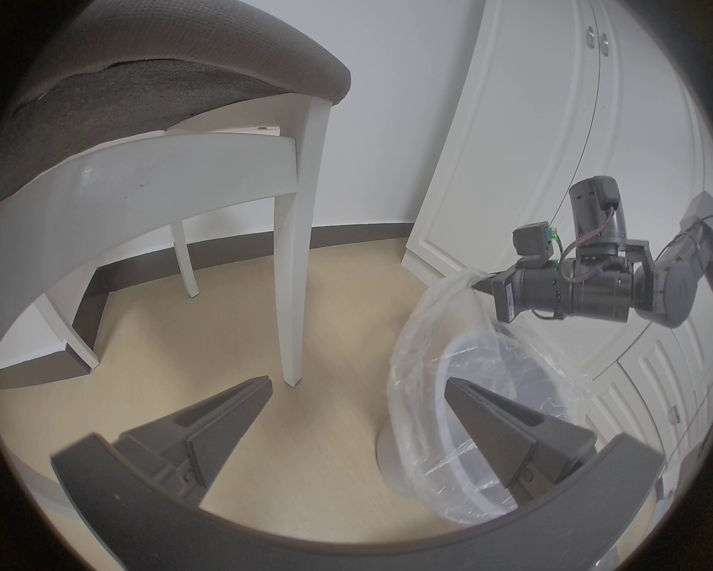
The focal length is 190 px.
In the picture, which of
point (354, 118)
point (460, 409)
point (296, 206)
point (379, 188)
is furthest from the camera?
point (379, 188)

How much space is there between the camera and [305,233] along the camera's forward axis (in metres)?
0.167

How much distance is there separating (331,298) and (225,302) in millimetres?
297

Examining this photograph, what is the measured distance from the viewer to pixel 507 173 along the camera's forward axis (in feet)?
1.297

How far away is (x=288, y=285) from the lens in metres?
0.190

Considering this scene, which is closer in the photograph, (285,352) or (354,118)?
(285,352)

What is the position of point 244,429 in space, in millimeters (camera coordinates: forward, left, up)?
(67, 51, -66)

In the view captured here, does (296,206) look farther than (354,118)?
No

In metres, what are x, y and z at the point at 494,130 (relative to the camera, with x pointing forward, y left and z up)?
(0.376, -0.398, 0.447)

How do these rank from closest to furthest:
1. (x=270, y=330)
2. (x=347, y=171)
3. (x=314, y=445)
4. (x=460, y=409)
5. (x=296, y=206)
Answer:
(x=460, y=409) → (x=296, y=206) → (x=314, y=445) → (x=270, y=330) → (x=347, y=171)

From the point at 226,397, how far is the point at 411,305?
61.3cm

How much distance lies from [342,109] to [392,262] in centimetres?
60.7

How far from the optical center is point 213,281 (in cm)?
49.0

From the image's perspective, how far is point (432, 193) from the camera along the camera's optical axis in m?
0.610

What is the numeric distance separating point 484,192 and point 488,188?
20 mm

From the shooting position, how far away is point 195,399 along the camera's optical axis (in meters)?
0.257

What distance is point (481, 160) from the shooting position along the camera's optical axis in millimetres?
442

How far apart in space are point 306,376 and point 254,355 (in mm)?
119

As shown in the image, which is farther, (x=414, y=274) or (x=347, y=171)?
(x=414, y=274)

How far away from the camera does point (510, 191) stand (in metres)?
0.407

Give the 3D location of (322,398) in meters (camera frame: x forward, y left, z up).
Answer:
(0.337, 0.065, -0.219)

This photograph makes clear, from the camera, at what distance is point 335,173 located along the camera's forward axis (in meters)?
0.602

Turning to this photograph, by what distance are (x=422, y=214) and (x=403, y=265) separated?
0.238 meters
